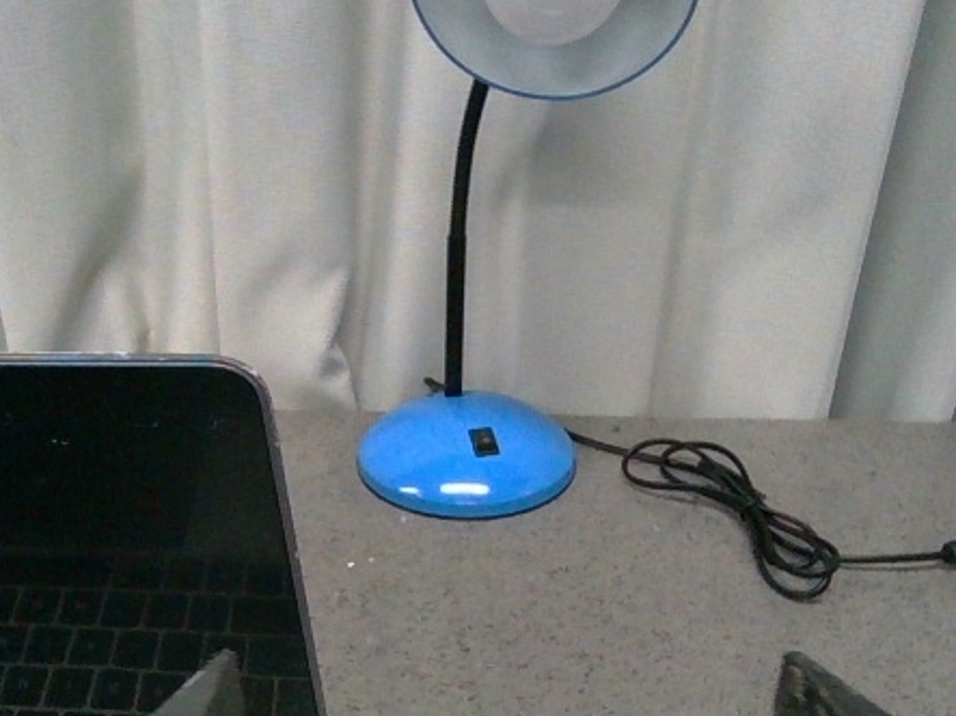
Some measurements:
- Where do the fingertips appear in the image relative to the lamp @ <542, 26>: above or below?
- In the image, the fingertips are below the lamp @ <542, 26>.
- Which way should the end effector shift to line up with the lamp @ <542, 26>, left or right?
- I'd say right.
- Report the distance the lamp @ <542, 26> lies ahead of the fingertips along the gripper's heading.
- 31.9 centimeters ahead.
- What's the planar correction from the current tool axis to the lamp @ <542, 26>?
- Go 4.0 centimeters right and 5.6 centimeters up.
